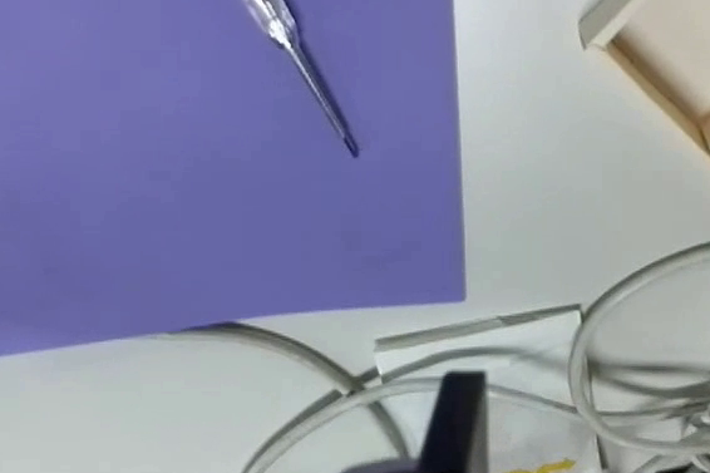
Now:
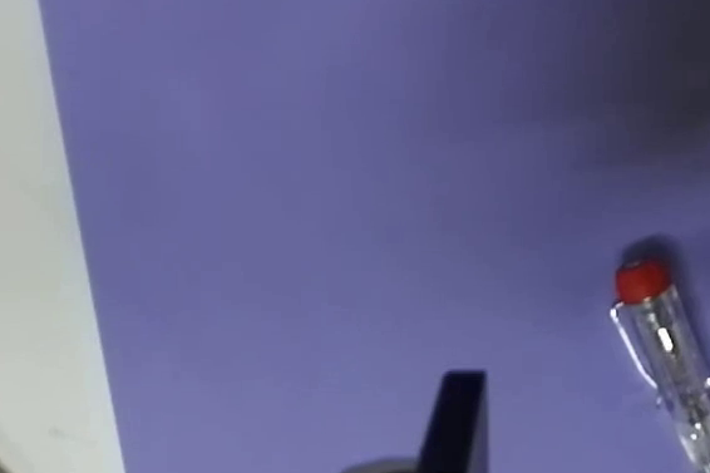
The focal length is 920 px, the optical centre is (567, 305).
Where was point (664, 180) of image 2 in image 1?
out of view
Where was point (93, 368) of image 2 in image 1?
out of view
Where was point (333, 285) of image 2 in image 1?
out of view
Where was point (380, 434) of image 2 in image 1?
[36, 6]
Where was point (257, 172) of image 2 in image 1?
out of view
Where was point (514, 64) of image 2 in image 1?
out of view
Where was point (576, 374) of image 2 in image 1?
out of view
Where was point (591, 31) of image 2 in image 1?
out of view
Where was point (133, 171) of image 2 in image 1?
out of view
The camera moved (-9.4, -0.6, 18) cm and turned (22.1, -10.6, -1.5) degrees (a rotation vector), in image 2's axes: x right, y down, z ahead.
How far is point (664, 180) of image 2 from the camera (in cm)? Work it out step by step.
In image 1: out of view, so can't triangulate
Depth by eye ~ 25.5 cm
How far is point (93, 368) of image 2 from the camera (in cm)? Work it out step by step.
In image 1: out of view, so can't triangulate
Depth by eye ~ 27.6 cm
